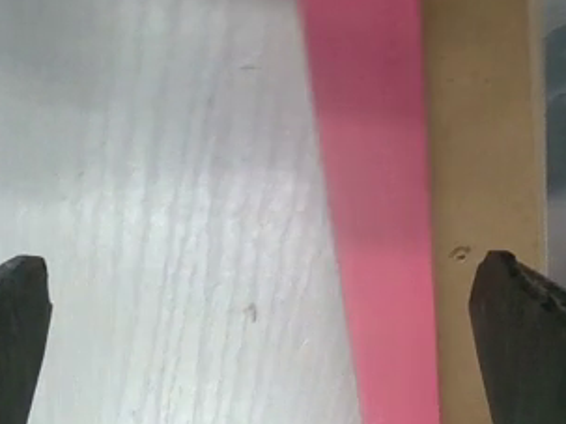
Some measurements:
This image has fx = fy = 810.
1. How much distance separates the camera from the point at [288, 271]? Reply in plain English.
Roughly 208mm from the viewpoint.
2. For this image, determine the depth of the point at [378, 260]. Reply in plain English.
Around 190mm.
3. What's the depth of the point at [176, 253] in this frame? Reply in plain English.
It's roughly 201mm from the lens.
